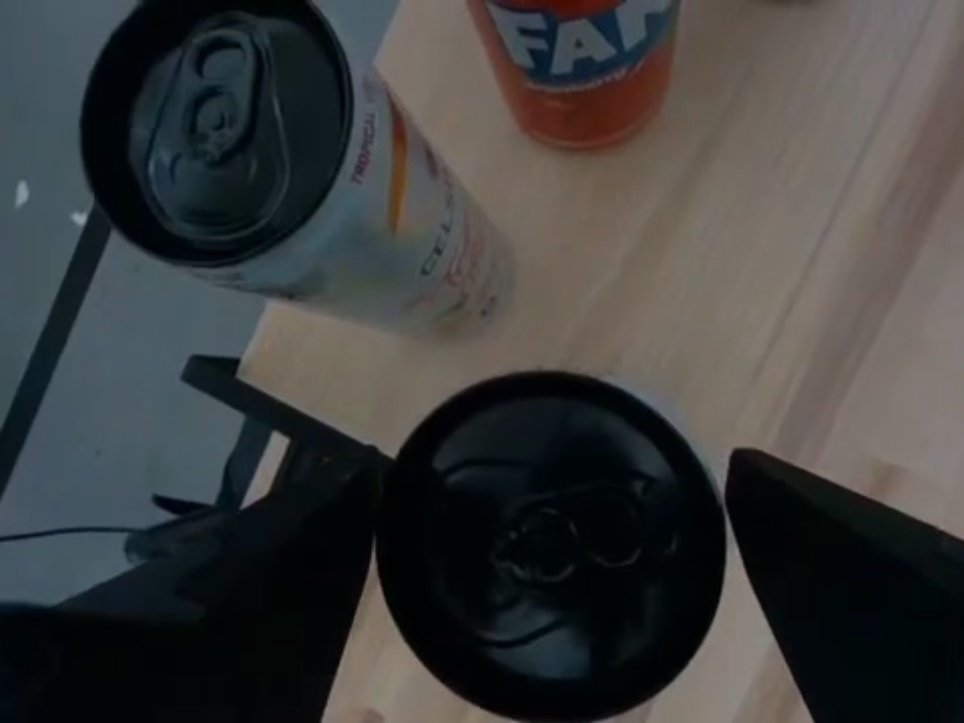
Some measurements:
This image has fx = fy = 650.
### to point at the red can at [579, 51] how must the gripper move in left right and up down
0.4 inches to the right; 3.0 inches up

### How far forward until the jaws are level with the red can at [579, 51]?
~3.9 inches

